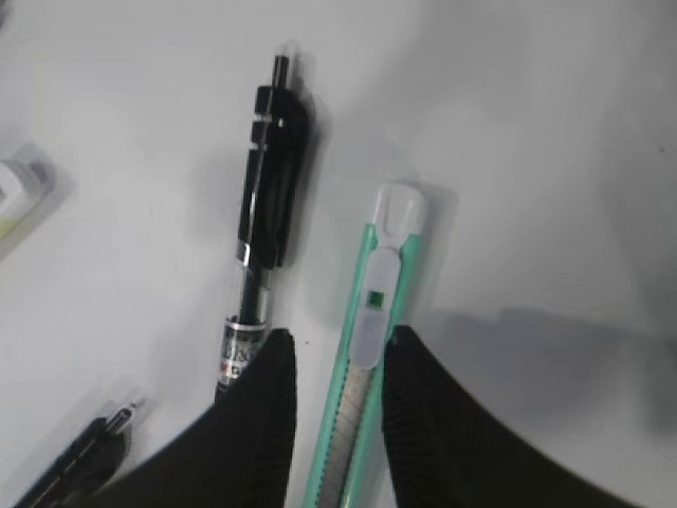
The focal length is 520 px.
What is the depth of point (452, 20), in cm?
14.0
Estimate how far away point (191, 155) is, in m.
0.153
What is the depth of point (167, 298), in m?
0.158
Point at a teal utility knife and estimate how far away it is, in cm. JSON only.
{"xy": [391, 238], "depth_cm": 14.5}
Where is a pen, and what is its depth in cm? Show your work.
Location: (280, 127)
Opposite edges: (239, 225), (288, 231)
Span in the image = sqrt((288 - 239)^2 + (231 - 225)^2) = 49 px
Real span ≈ 1.3 cm
Distance = focal length * real span / span in the image = 520 * 1.3 / 49 = 13.8 cm
